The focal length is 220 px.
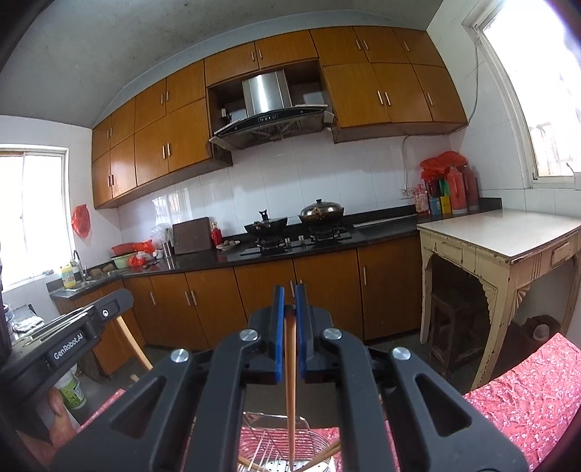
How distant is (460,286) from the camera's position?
0.954 meters

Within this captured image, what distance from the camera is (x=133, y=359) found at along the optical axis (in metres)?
1.362

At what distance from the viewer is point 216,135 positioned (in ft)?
4.458

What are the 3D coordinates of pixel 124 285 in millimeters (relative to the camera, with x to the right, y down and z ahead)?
(-1455, 431, 1536)

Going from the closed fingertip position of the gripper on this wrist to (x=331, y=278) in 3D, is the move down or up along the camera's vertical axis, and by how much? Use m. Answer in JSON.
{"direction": "down", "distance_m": 0.207}

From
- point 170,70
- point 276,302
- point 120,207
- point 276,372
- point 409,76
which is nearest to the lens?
point 276,372

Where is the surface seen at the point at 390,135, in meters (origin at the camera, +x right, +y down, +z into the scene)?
(0.834, -0.842, 1.586)

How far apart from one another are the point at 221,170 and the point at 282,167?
0.546 meters

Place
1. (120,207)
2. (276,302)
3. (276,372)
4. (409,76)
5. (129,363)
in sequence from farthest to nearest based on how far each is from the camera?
(120,207), (129,363), (409,76), (276,302), (276,372)

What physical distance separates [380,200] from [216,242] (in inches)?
55.62

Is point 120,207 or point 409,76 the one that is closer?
point 409,76

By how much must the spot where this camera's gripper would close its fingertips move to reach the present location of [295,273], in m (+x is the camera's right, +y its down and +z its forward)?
(0.034, 0.177, 1.180)

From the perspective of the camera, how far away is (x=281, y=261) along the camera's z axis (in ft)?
4.295

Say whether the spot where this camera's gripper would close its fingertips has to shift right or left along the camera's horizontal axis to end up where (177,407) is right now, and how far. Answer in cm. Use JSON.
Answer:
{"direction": "left", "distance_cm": 3.4}

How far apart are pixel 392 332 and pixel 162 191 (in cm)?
237.4

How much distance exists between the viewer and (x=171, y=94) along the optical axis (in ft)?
4.687

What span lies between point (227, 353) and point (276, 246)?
139.2 centimetres

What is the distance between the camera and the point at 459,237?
0.702m

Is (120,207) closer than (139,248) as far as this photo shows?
No

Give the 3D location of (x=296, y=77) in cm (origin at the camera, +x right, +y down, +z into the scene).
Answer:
(5.9, -133.4, 151.8)

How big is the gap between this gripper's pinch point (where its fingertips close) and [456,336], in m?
1.149

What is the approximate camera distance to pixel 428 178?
1.516 meters

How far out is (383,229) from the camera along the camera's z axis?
54.76 inches

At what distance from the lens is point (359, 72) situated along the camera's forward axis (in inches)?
48.64

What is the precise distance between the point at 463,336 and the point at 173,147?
245.0 centimetres

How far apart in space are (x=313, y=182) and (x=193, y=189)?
1.102m

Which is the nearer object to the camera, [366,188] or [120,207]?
[366,188]
